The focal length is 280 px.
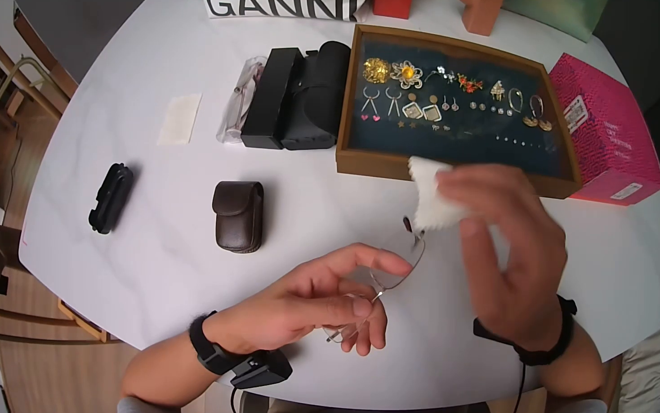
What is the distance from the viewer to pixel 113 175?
1.113 ft

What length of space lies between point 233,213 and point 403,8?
48.3 centimetres

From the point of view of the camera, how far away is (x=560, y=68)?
11.53 inches

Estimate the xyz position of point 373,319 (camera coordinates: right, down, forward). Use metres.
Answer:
(0.033, 0.087, 0.197)

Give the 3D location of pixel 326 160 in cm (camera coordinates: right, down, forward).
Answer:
(-0.5, -5.9, 35.2)

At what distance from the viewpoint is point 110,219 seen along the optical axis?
1.061ft

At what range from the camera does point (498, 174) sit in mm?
145

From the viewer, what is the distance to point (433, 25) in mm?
437

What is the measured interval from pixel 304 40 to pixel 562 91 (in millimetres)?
456

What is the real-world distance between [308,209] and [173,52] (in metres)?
0.459

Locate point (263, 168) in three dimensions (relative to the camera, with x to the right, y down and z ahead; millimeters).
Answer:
(-86, -48, 348)

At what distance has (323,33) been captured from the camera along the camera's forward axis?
0.428 meters

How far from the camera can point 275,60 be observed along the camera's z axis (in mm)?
370

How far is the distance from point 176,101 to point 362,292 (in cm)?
41.5

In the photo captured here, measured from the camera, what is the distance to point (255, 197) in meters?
0.294

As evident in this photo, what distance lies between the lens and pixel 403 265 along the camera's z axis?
20.7cm
